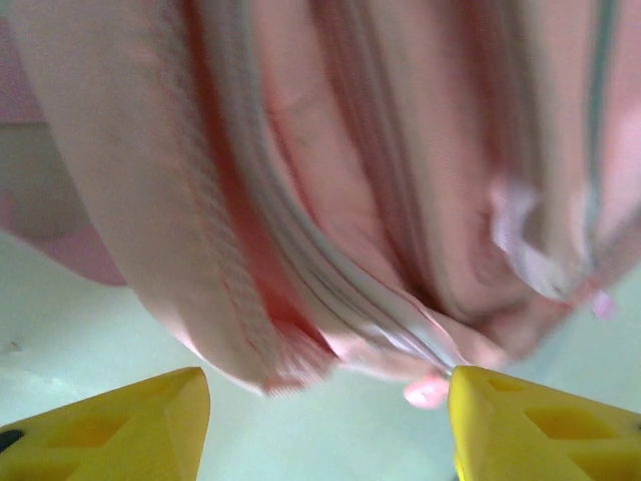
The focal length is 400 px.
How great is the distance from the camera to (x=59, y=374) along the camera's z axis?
134mm

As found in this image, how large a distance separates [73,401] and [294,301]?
0.303 feet

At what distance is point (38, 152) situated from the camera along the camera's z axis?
0.115m

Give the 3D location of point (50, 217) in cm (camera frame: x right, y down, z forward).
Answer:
(-8.4, -0.7, 12.1)

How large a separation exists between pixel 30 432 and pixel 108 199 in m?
0.049

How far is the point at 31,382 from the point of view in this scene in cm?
12.9

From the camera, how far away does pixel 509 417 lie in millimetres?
66

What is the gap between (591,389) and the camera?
51.9 cm

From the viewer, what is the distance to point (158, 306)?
0.097 meters

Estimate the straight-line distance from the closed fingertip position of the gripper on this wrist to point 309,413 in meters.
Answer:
0.131

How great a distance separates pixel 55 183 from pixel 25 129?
17mm

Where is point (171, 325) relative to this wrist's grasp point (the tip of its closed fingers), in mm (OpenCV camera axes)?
(-39, -14, 5)

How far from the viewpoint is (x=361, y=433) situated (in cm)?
24.1

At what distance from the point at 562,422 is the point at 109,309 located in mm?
137

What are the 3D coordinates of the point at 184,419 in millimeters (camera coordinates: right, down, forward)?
(-28, 37, 81)

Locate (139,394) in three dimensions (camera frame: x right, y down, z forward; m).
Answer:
(-0.036, 0.030, 0.077)

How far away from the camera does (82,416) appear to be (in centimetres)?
7.1

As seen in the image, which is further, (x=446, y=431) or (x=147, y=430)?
(x=446, y=431)

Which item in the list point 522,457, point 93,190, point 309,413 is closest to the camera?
point 522,457

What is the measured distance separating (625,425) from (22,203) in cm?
15.3

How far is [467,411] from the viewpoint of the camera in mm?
83

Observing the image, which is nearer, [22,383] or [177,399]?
[177,399]

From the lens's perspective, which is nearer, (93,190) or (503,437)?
(503,437)

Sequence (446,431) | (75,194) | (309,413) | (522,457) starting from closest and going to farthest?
(522,457) → (75,194) → (309,413) → (446,431)

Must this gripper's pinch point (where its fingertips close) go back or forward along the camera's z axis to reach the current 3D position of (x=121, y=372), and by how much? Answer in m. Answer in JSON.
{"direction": "forward", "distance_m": 0.053}

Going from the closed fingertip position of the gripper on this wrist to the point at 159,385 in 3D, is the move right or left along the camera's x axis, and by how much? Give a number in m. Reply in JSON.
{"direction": "left", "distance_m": 0.035}

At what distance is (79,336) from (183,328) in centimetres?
6.2
